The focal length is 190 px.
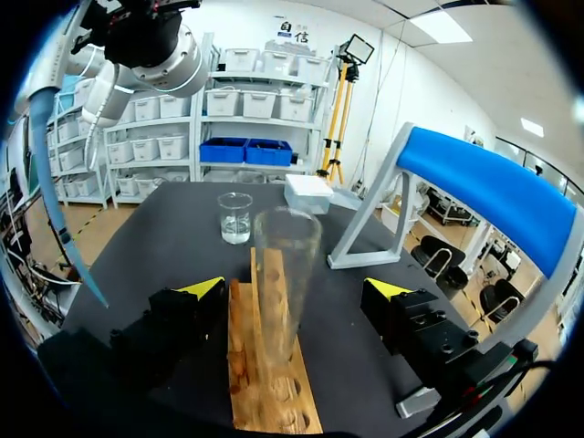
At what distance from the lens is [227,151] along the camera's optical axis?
1.532 m

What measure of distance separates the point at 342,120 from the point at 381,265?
1.806m

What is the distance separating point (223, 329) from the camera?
0.200 m

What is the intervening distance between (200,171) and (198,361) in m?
1.796

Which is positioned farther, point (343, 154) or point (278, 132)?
point (343, 154)

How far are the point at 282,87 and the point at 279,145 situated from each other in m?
0.659

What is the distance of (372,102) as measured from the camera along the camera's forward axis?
6.876ft

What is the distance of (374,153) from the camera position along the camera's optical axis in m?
2.474

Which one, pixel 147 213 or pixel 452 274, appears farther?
pixel 452 274

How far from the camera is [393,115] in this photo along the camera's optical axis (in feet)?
7.305

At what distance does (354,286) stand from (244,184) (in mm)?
481

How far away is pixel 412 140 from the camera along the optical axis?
0.226 m

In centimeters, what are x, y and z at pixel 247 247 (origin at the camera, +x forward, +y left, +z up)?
(35.5, 9.2, -6.5)

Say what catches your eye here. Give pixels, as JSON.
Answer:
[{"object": "clear glass test tube", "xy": [284, 265]}]

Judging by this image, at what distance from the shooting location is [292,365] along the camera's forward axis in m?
0.111

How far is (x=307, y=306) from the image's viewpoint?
25.7 centimetres

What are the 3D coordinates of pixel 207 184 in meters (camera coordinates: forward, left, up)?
(0.588, 0.294, 0.095)

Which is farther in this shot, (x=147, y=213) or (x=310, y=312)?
(x=147, y=213)
